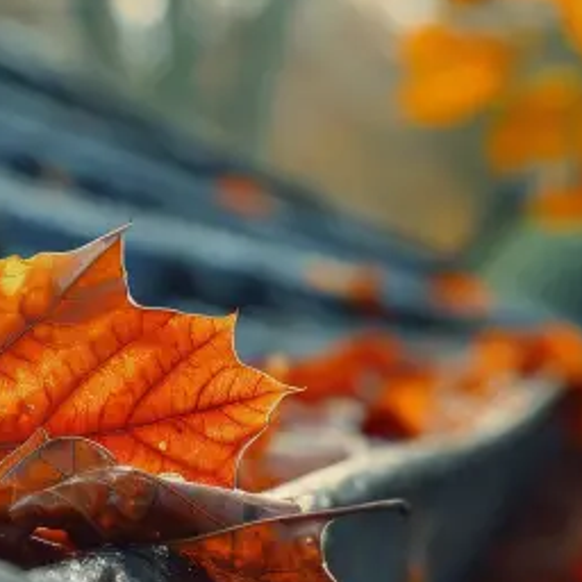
The orange foliage at (21, 376) and the maple leaf at (237, 564) are 7 cm apart.
In this image, the depth of the maple leaf at (237, 564) is roughly 41 cm.
From the spot at pixel (137, 351) to the leaf stem at (305, 517) it is 6 cm.
The leaf stem at (305, 517) is at a depth of 41 cm.
